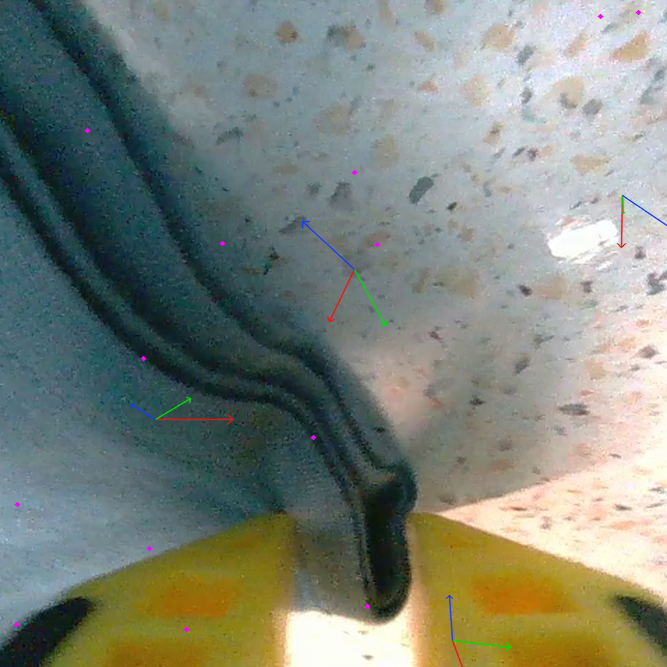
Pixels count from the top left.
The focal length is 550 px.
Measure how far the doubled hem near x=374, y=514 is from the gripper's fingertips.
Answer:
0.009 m
